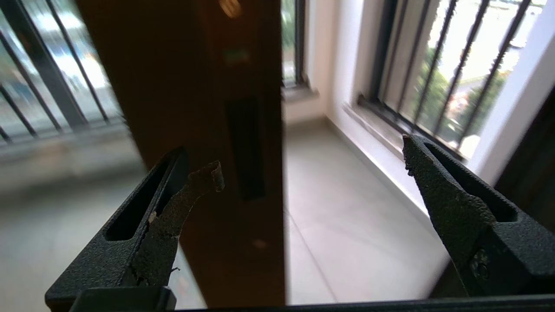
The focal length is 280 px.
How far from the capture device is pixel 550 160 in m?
0.374
